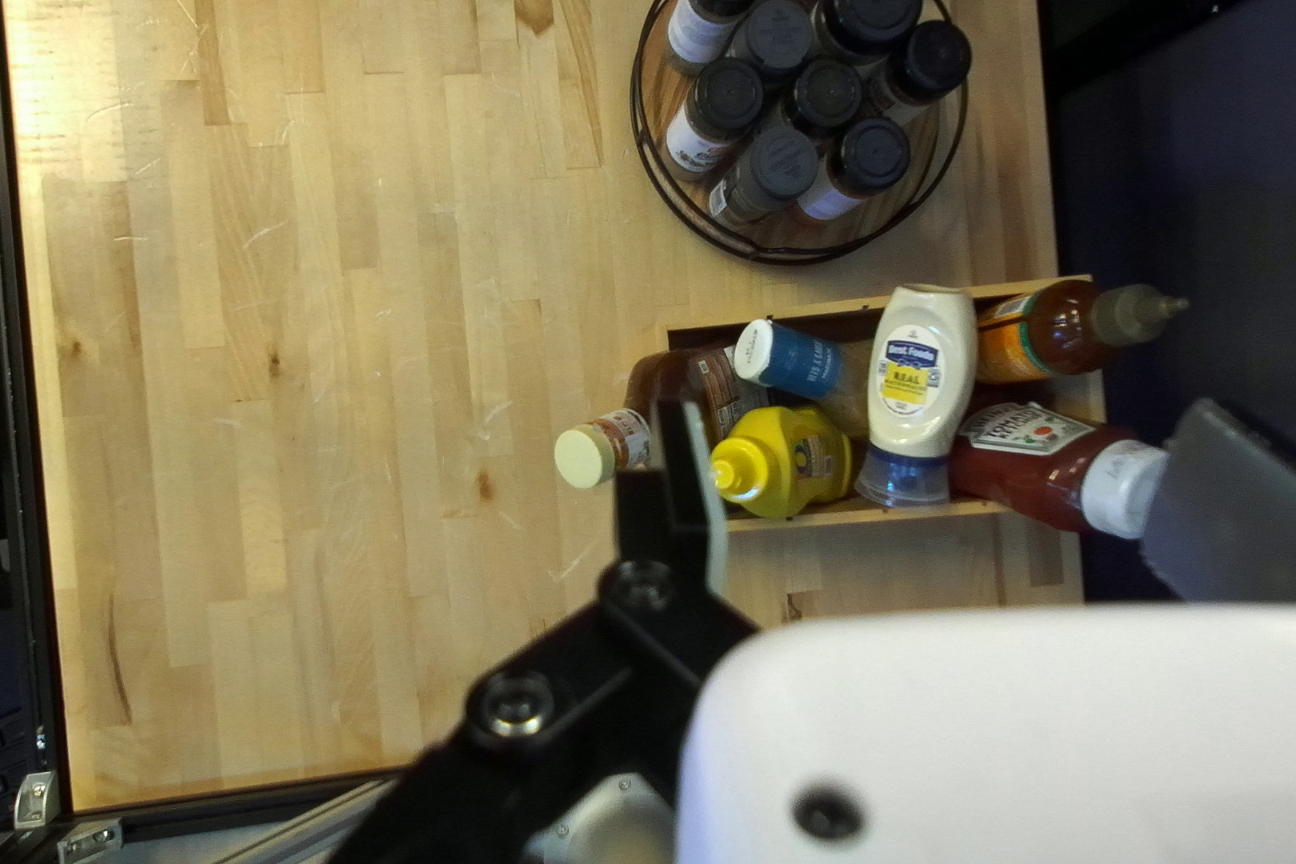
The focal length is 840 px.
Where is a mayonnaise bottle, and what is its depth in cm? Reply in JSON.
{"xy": [925, 337], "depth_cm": 50.9}
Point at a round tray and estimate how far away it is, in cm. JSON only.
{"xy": [781, 241], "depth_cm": 61.8}
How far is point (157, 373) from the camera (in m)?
0.595
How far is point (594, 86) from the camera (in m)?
0.627
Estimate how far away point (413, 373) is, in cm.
61.3
